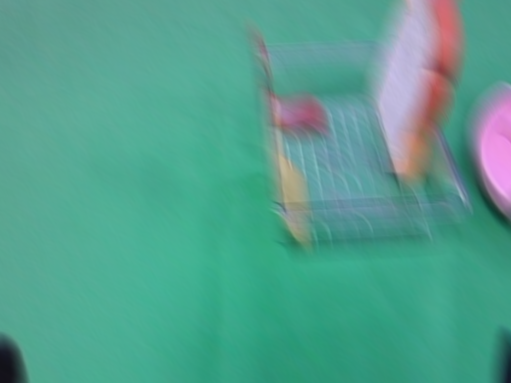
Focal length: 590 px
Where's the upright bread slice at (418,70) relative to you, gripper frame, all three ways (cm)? right: 11.9cm, up: 2.0cm, forward: 33.8cm
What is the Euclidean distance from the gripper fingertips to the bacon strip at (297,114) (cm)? approximately 42.8cm
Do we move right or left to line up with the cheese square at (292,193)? right
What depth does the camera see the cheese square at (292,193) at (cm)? approximately 46.8cm
